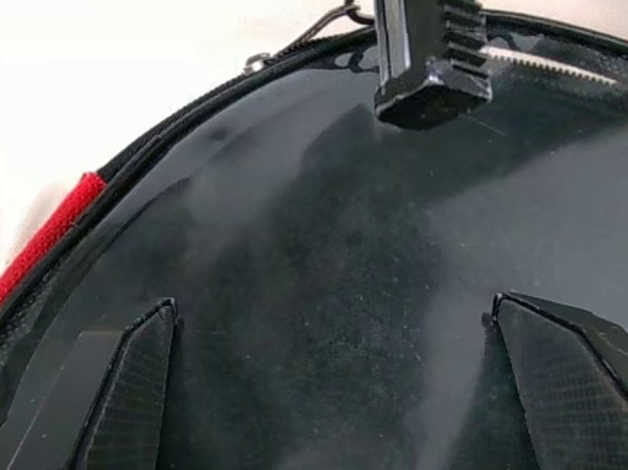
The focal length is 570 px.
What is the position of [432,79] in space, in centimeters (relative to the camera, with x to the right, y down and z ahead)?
(1.8, -2.4, 9.1)

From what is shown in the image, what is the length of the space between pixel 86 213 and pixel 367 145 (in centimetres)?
6.2

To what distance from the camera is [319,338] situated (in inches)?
4.03

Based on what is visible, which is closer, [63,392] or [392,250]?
[63,392]

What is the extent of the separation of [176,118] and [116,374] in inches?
2.98

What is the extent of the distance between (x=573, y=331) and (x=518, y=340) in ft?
0.05

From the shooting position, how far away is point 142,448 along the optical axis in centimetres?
7.6

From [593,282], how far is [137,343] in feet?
0.27

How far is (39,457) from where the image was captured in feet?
0.19

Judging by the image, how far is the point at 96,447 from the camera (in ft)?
0.20

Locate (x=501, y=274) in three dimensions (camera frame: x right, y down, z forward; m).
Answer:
(0.035, 0.008, 0.110)

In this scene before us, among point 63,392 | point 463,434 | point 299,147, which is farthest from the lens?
point 299,147

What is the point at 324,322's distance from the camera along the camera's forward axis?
104mm

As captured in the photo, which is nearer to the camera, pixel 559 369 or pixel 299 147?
pixel 559 369

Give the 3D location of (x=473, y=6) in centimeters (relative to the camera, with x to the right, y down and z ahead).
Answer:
(2.7, -3.9, 10.1)

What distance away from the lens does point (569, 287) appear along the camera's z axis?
109 millimetres

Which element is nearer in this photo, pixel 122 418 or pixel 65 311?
pixel 122 418

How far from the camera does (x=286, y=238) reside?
0.11 m

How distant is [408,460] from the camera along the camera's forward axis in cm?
9.0

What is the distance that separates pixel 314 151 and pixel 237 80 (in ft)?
0.09

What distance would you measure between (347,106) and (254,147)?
0.02 metres

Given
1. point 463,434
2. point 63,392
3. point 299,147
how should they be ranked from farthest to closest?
1. point 299,147
2. point 463,434
3. point 63,392

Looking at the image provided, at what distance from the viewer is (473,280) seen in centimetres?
11.0
